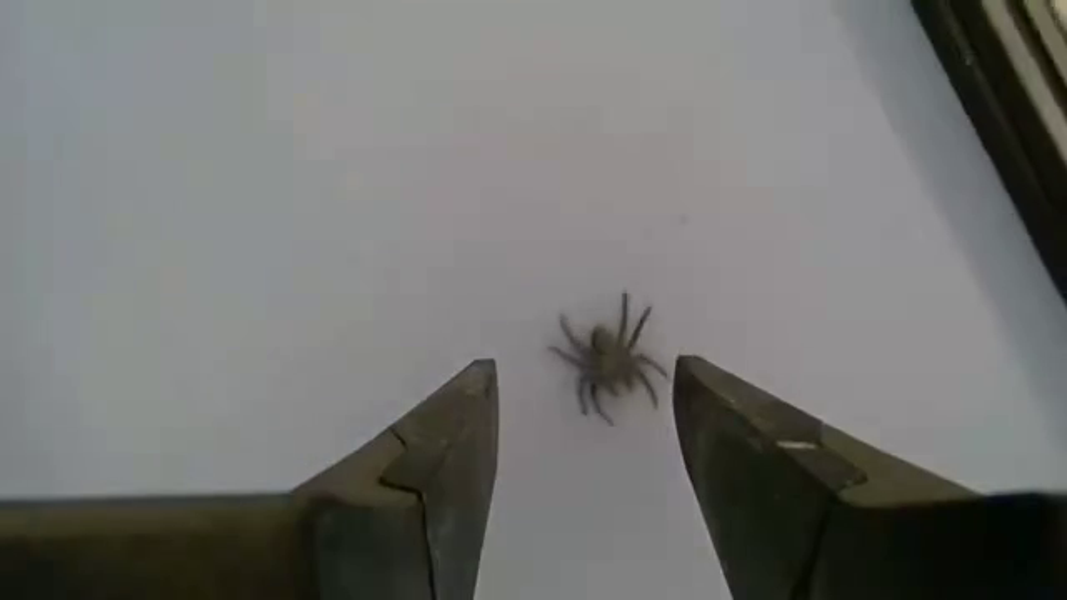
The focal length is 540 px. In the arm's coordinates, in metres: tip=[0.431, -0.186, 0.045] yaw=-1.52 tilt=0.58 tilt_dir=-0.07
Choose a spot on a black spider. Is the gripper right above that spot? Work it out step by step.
Black spider: pixel (604, 362)
Spot straight below the gripper: (557, 398)
Offset right in the image ≈ 0.015 m
Offset up in the image ≈ 0.010 m
Image right, in the arm's axes = (cos(yaw), sin(yaw)) = (cos(-1.52), sin(-1.52)) = (0.051, -0.999)
Image up, in the arm's axes = (-sin(yaw), cos(yaw)) = (0.999, 0.051)
Move = offset right × image right + offset up × image up = 0.015 × (0.051, -0.999) + 0.010 × (0.999, 0.051) = (0.011, -0.014) m
New position = tip + move = (0.431, -0.186) + (0.011, -0.014) = (0.442, -0.200) m
Length of the move = √(0.011² + (-0.014)²) = 0.018 m
Lined up (within 0.02 m)? 0.018 < 0.02, so yes
